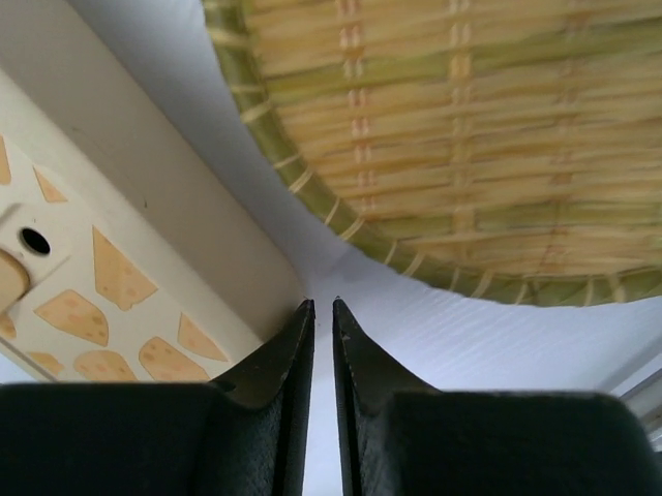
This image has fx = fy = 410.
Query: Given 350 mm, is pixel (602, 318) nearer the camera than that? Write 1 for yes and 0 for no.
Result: 1
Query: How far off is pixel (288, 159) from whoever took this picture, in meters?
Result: 0.115 m
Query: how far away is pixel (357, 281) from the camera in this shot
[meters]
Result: 0.160 m
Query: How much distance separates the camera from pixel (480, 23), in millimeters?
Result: 100 mm
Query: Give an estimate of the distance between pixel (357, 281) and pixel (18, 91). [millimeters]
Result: 117 mm
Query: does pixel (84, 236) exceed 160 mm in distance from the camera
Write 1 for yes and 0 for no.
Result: 0
